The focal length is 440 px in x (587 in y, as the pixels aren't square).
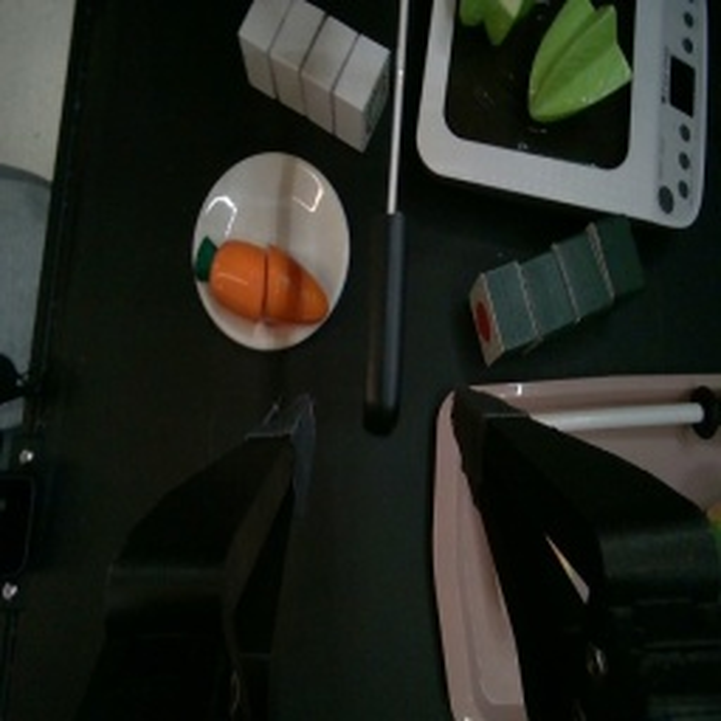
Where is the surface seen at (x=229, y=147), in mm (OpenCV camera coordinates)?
(-103, -122, 339)

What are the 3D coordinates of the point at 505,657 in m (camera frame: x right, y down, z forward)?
(0.091, 0.143, 0.280)

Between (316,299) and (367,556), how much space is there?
13.2 cm

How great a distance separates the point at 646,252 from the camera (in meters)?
0.322

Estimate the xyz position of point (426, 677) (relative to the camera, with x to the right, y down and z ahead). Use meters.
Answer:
(0.041, 0.152, 0.280)

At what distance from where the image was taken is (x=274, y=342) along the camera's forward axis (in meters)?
0.309

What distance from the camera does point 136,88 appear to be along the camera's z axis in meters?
0.348

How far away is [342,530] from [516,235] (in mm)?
206

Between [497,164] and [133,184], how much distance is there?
0.268 m

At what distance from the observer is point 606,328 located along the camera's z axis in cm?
31.3

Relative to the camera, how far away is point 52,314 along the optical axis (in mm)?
318

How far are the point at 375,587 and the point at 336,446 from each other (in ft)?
0.242

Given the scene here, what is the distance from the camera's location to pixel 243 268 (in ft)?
0.955

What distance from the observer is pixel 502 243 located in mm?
331

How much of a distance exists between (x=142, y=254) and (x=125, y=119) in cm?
8.8

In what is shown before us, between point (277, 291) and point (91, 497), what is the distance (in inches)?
6.45

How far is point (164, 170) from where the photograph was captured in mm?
336

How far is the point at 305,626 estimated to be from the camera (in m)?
0.286
